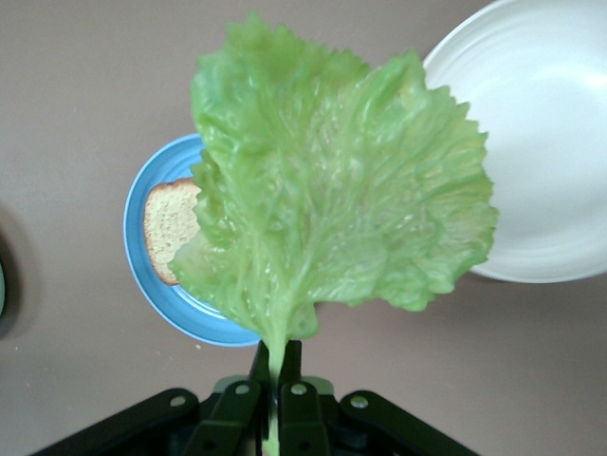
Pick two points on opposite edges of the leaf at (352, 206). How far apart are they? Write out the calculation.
Actual size ~ 10.8 cm
Opposite edges: (201, 189), (496, 223)
Apparent size = sqrt((496 - 201)**2 + (223 - 189)**2) = 297 px
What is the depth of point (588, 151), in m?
0.273
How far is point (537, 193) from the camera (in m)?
0.288
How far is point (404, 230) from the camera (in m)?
0.129
